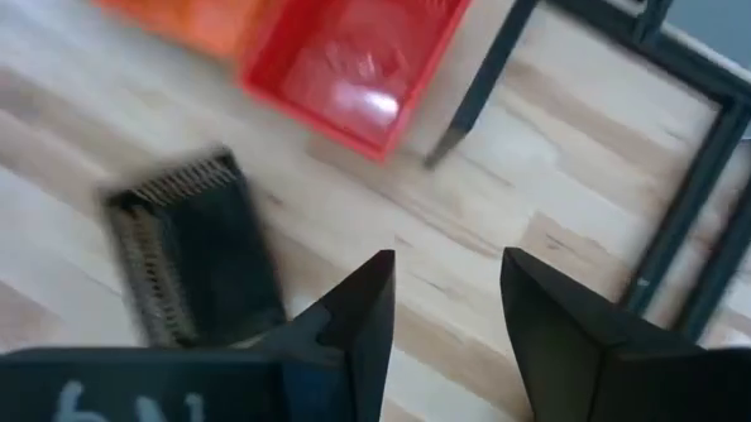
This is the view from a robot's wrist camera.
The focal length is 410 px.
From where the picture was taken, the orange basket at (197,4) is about 33.8 cm away.
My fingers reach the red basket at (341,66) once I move 6.6 cm to the left, 3.9 cm up and 25.5 cm forward.
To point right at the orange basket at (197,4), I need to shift 18.7 cm to the left and 8.8 cm up.
